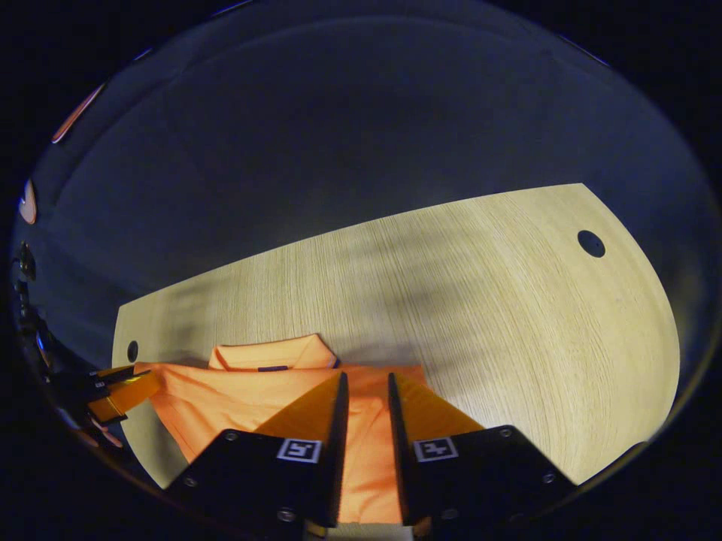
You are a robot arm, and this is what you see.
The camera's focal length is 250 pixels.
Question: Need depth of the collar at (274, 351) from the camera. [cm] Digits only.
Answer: 23.0

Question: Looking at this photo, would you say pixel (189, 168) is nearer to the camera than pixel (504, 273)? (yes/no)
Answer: yes

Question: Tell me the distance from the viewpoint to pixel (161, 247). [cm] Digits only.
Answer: 25.1

